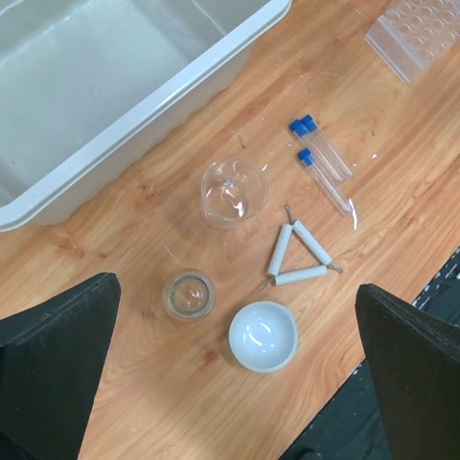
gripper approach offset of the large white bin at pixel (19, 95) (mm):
277
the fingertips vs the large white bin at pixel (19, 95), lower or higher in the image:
lower
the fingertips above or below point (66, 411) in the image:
above
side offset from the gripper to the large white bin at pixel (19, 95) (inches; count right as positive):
-8.6
